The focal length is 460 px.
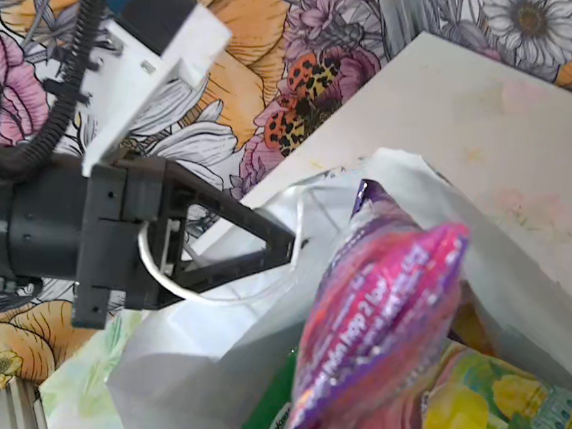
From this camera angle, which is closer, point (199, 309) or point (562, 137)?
point (199, 309)

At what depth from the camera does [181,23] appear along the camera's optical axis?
0.210 metres

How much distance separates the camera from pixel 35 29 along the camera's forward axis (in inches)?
17.70

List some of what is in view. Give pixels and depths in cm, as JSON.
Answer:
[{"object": "purple packet", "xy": [368, 318], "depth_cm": 8.6}]

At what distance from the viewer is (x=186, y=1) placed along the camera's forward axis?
20.9 centimetres

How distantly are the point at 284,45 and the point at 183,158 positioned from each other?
192 mm

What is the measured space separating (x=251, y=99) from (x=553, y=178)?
0.371m

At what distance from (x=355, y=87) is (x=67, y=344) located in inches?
21.54

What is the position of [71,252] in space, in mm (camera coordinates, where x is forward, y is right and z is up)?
(204, -93, -16)

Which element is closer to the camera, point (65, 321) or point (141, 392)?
point (141, 392)

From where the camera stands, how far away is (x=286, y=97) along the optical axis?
0.650 metres

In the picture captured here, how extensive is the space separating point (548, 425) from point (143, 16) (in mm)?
242

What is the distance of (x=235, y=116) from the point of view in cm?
62.0

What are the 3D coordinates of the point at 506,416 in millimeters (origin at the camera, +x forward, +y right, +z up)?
(202, 97, -83)

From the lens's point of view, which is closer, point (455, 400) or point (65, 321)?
point (455, 400)

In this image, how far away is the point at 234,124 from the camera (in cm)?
62.7

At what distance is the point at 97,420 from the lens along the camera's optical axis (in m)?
0.547

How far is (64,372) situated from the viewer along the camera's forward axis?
1.992 feet
